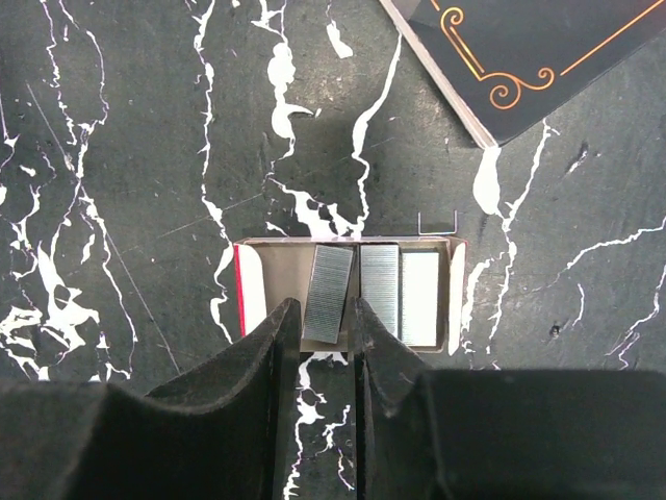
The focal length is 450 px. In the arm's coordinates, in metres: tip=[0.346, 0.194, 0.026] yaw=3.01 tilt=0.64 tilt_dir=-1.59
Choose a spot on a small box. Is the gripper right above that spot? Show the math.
Small box: at (272, 259)
Spot straight below the gripper: (322, 304)
Gap right in the image ≈ -0.017 m
Gap up in the image ≈ 0.015 m
Image right, in the arm's axes = (cos(yaw), sin(yaw)) = (cos(3.01), sin(3.01)) = (-0.991, 0.131)
Image up, in the arm's axes = (-sin(yaw), cos(yaw)) = (-0.131, -0.991)
Move = gap right · image right + gap up · image up = -0.017 · (-0.991, 0.131) + 0.015 · (-0.131, -0.991) = (0.015, -0.017) m
Target = tip + move = (0.346, 0.194) + (0.015, -0.017) = (0.361, 0.177) m
Distance to move = √(0.015² + (-0.017)²) = 0.023 m
Lined up (within 0.02 m)? 0.023 ≥ 0.02, so no
